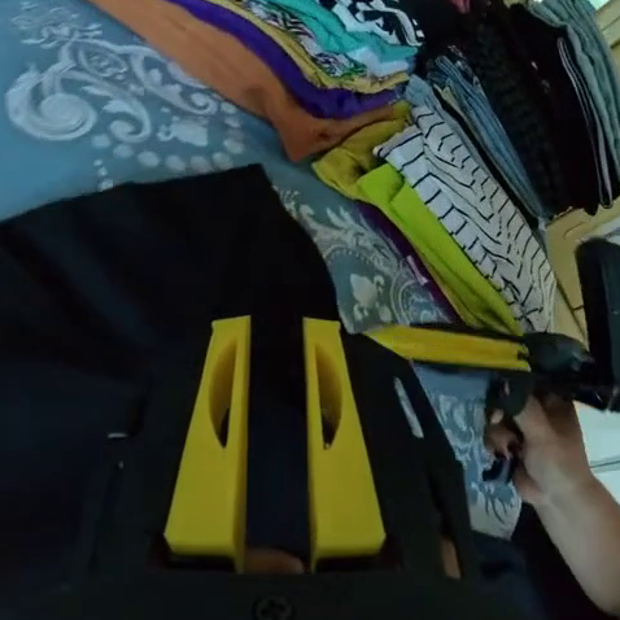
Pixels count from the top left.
(1) The surface at (459,126) or the surface at (375,52): which one is nearer the camera?
Solution: the surface at (375,52)
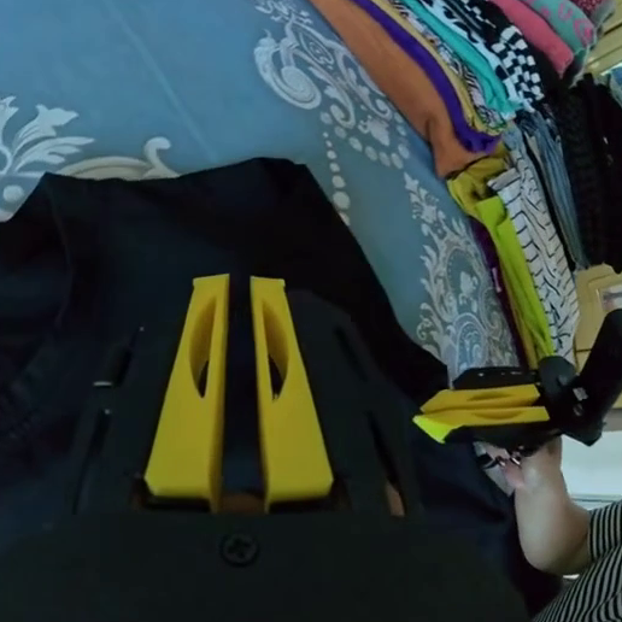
(2) The surface at (477,297) or the surface at (134,87): which one is nearer the camera?
Solution: the surface at (134,87)
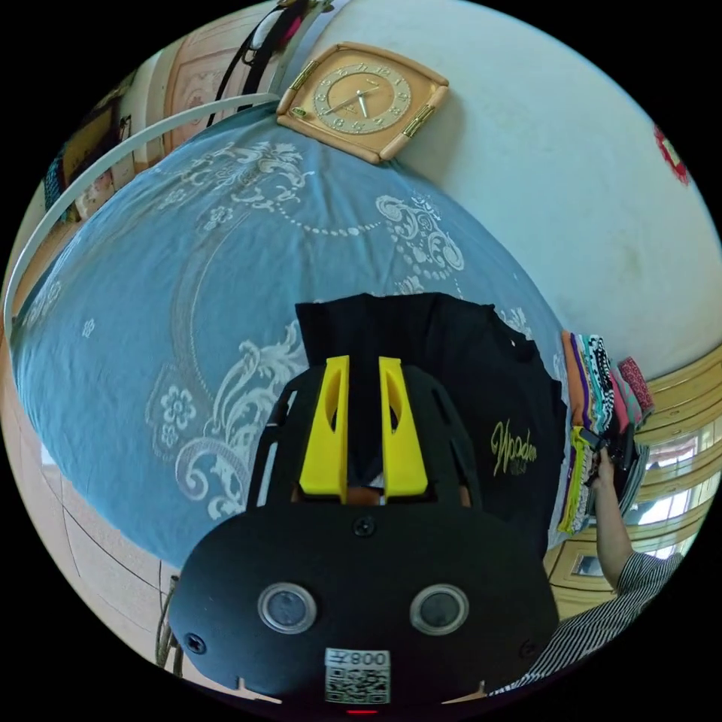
(3) The surface at (533,304) or the surface at (377,262): which one is nearer the camera?
Solution: the surface at (377,262)
